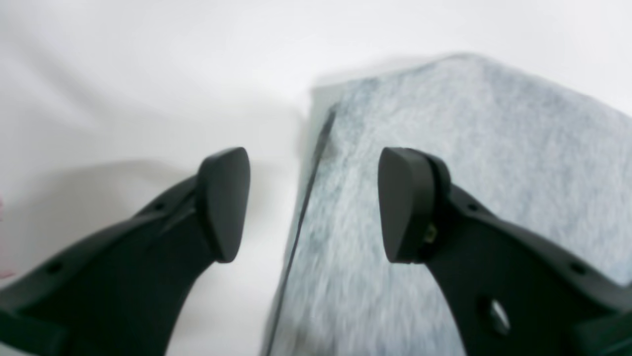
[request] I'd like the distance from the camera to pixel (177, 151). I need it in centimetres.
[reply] 14.7
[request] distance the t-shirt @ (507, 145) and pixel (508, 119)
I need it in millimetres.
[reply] 16
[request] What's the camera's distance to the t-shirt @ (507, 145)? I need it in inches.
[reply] 6.4
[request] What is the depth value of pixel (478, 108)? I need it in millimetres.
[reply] 160
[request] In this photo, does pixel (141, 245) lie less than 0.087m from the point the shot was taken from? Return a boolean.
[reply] true
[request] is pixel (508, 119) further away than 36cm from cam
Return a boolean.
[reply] false
